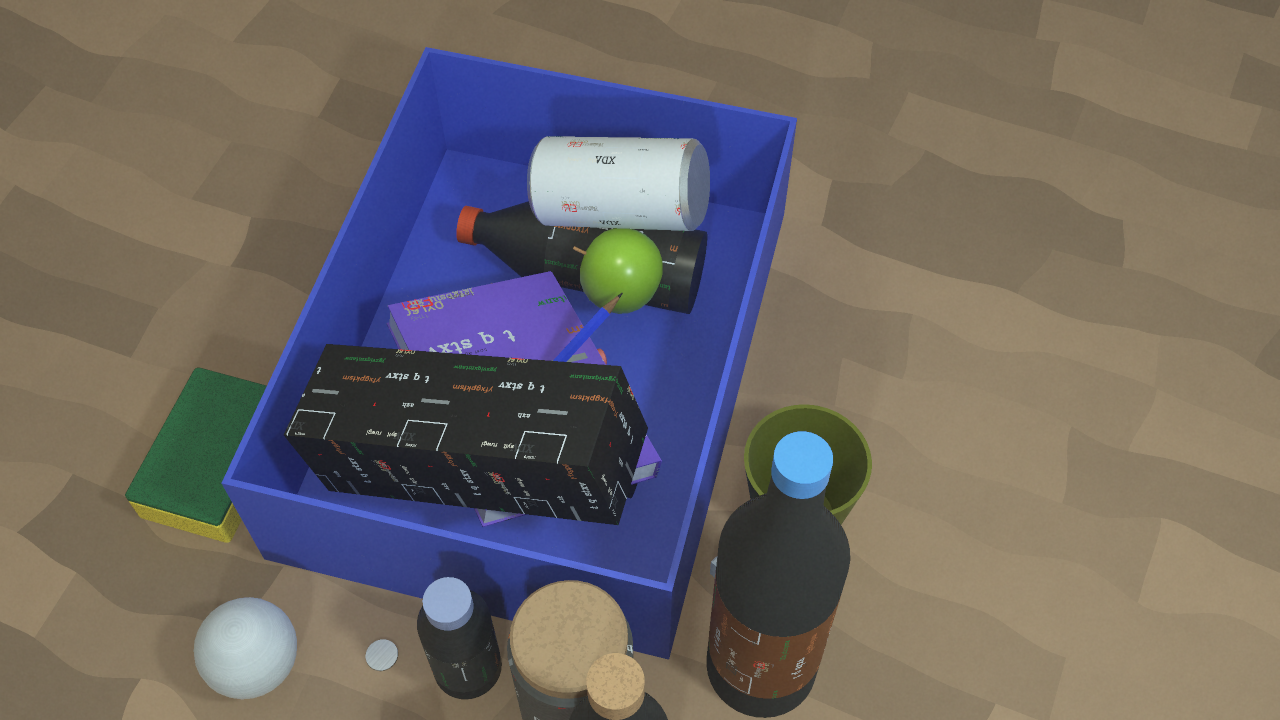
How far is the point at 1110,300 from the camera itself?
1123 millimetres

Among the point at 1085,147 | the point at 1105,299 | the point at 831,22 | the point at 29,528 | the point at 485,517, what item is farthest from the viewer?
the point at 831,22

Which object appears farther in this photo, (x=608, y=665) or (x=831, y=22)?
(x=831, y=22)

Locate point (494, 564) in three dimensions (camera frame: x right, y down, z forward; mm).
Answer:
(-94, 132, 900)

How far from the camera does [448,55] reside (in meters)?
1.104

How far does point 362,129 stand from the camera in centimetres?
122.2

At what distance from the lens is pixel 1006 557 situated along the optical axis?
1.005 m

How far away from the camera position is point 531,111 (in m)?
1.135

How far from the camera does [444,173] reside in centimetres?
119.1

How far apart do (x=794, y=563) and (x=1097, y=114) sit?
2.136 feet

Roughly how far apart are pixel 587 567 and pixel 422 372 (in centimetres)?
16.6

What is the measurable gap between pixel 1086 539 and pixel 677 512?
0.973 ft

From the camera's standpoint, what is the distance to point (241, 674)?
0.904 meters

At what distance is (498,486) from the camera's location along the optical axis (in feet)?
2.893

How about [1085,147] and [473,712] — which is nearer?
[473,712]

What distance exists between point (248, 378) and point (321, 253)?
128mm

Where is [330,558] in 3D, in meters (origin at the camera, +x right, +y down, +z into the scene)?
(-0.215, 0.138, 0.969)
